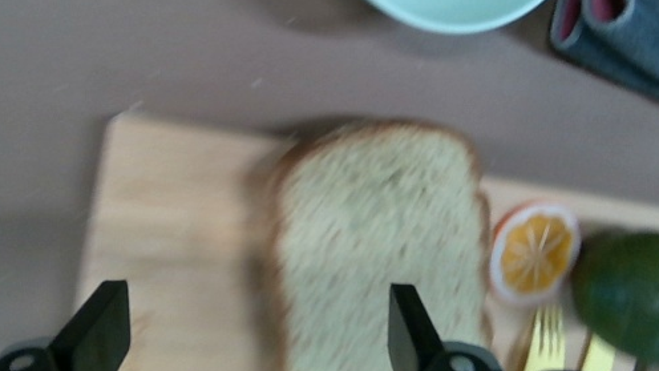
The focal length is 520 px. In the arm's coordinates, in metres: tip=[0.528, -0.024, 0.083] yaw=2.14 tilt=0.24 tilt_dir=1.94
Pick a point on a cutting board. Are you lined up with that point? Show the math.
Cutting board: at (177, 217)
Where the gripper would land: (232, 218)
Error right in the image ≈ -0.024 m
Error up in the image ≈ 0.003 m
Image right, in the arm's axes = (cos(yaw), sin(yaw)) = (cos(2.14), sin(2.14)) = (-0.539, 0.842)
Image up, in the arm's axes = (-sin(yaw), cos(yaw)) = (-0.842, -0.539)
Move = error right × image right + error up × image up = -0.024 × (-0.539, 0.842) + 0.003 × (-0.842, -0.539) = (0.010, -0.022) m
Goal = tip + move = (0.528, -0.024) + (0.010, -0.022) = (0.538, -0.046) m
Distance to move = √(0.010² + (-0.022)²) = 0.024 m
Lined up (within 0.02 m)? 0.024 ≥ 0.02, so no
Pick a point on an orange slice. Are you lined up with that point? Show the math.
Orange slice: at (537, 237)
Where the gripper would land: (232, 218)
Error right in the image ≈ 0.161 m
Error up in the image ≈ -0.026 m
Image right, in the arm's axes = (cos(yaw), sin(yaw)) = (cos(2.14), sin(2.14)) = (-0.539, 0.842)
Image up, in the arm's axes = (-sin(yaw), cos(yaw)) = (-0.842, -0.539)
Move = error right × image right + error up × image up = 0.161 × (-0.539, 0.842) + (-0.026) × (-0.842, -0.539) = (-0.065, 0.150) m
Goal = tip + move = (0.528, -0.024) + (-0.065, 0.150) = (0.463, 0.126) m
Distance to move = √((-0.065)² + 0.150²) = 0.163 m
Lined up (within 0.02 m)? 0.163 ≥ 0.02, so no
